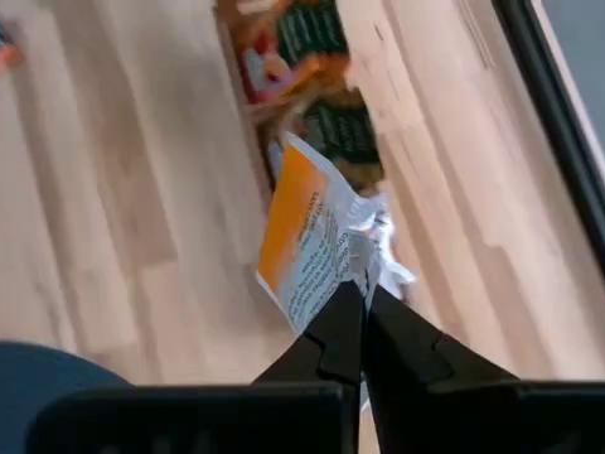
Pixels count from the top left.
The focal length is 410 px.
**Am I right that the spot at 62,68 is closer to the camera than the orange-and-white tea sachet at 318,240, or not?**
no

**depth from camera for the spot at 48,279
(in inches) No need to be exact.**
12

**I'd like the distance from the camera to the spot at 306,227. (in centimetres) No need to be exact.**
12

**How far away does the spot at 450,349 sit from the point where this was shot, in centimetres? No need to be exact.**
7

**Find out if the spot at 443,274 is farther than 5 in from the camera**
yes

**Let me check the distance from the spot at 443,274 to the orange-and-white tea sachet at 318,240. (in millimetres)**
228

